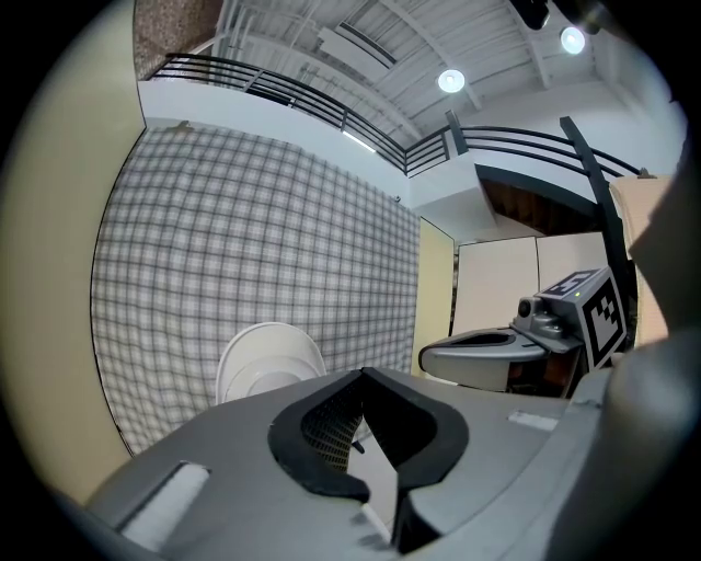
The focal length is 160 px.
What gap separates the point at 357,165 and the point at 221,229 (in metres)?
1.758

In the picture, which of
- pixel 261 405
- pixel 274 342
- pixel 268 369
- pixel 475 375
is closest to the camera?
pixel 261 405

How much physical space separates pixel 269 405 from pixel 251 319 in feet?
2.136

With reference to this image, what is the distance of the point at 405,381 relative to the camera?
0.082 meters

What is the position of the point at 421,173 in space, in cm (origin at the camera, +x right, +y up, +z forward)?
(107.3, 171.7, 224.0)

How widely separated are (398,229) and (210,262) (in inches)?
43.50

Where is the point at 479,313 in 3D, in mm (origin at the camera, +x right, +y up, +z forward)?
(1318, -334, 1476)

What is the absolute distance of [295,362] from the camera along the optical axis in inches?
18.02

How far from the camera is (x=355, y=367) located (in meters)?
0.886

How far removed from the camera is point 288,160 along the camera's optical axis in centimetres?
66.6

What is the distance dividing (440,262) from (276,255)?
1436mm

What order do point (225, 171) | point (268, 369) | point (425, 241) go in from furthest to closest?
1. point (425, 241)
2. point (225, 171)
3. point (268, 369)

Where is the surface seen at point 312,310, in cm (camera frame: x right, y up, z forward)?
(-18.5, -13.1, 73.9)

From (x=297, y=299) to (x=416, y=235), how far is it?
3.488 ft

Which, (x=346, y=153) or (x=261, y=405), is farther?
(x=346, y=153)

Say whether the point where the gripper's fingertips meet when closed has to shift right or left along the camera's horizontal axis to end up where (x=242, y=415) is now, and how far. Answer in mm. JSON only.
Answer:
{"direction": "left", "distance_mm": 55}

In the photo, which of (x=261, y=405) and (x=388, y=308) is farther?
(x=388, y=308)

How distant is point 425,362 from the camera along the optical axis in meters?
0.120

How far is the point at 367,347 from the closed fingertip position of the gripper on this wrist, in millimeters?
903

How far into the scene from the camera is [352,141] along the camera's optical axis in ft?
5.493

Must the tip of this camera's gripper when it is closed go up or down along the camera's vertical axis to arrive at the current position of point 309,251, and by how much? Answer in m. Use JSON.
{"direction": "up", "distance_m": 0.193}

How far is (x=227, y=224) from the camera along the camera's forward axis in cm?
54.6

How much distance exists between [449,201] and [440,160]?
0.780m

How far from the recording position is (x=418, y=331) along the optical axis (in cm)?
127.2

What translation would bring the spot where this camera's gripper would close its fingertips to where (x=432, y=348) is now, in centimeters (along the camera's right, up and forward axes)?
(5.5, 0.0, 0.9)

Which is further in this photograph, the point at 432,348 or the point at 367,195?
the point at 367,195

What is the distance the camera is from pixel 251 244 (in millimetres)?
596
